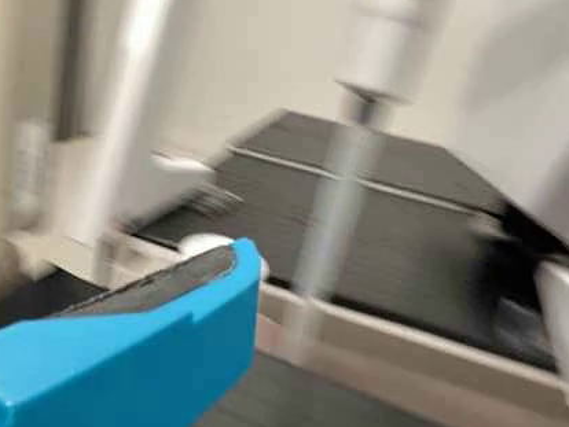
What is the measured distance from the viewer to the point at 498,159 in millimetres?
497

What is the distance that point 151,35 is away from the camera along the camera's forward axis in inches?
13.47

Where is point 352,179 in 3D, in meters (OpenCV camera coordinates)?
(0.036, -0.018, 0.327)

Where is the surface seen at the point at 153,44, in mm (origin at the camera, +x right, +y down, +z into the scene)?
(-75, -96, 343)

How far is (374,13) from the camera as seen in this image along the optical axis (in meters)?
0.29

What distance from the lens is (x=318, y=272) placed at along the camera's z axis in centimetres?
34.0

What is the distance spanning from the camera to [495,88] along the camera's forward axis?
1.731ft

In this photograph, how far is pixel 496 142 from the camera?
50.5 cm

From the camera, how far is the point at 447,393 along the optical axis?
0.36 m

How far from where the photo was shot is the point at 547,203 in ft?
1.36

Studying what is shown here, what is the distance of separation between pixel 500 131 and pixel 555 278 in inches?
6.03

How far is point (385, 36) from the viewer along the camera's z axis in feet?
0.96

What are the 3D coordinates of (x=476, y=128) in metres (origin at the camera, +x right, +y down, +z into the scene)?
(0.167, -0.075, 0.551)
